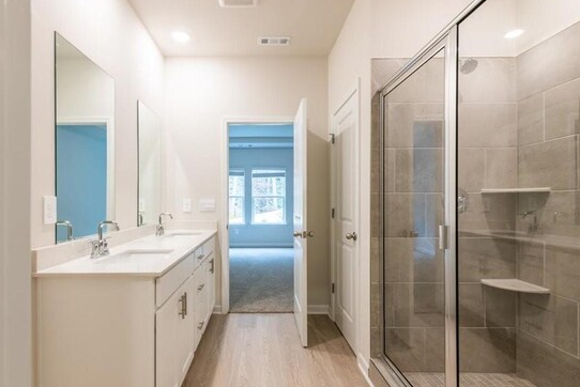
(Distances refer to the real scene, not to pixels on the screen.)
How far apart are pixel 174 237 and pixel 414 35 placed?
2507mm

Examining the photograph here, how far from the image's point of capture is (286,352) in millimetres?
2553

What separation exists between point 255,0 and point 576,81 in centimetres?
219

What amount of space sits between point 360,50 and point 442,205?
1361 mm

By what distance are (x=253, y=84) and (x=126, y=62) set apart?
53.5 inches

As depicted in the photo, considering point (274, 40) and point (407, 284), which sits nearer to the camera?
point (407, 284)

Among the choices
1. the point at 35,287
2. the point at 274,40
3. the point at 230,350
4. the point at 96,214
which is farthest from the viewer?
the point at 274,40

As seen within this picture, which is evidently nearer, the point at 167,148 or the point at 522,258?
the point at 522,258

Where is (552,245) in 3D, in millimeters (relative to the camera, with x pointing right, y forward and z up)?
(1529, 1915, -304)

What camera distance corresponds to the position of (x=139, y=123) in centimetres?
278

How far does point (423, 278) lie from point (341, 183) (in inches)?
47.0

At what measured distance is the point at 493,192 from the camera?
6.84ft

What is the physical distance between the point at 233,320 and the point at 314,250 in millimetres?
1099

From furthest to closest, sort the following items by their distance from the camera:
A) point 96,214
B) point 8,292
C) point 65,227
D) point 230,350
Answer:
point 230,350 → point 96,214 → point 65,227 → point 8,292

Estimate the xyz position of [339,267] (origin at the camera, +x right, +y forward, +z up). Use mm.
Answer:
(474, 3093, -715)

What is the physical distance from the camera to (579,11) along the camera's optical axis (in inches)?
73.0

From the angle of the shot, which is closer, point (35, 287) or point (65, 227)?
point (35, 287)

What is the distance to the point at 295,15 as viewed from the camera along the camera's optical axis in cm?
281

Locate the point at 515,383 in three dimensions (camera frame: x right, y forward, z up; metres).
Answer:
(1.38, 2.00, -1.17)

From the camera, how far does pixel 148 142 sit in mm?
2986

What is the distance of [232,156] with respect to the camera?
861cm

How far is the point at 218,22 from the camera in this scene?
2.88m

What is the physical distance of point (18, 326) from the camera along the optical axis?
46 centimetres
